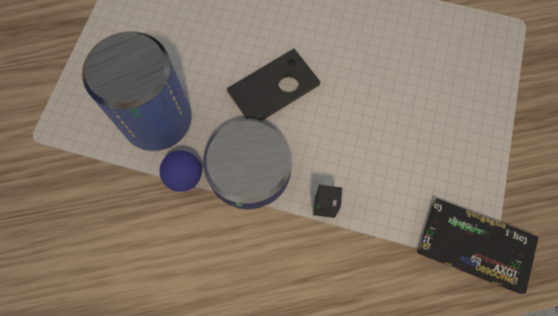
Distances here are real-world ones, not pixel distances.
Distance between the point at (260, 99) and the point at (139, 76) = 0.141 metres
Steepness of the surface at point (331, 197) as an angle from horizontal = 0°
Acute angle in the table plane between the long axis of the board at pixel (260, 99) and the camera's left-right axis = 34°
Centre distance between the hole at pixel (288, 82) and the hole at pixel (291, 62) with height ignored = 0.024 metres
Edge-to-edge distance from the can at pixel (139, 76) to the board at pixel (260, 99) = 0.042 metres
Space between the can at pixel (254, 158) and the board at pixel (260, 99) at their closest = 0.004 metres
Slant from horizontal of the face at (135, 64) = 0°
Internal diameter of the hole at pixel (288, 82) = 0.022 metres
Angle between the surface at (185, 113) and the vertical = 0°
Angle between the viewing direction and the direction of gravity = 19°
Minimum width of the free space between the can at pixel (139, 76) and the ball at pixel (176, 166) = 0.014 metres
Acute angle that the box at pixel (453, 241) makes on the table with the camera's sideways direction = 22°
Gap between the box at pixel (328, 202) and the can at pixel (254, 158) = 0.030 metres
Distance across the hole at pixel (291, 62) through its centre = 0.008 metres
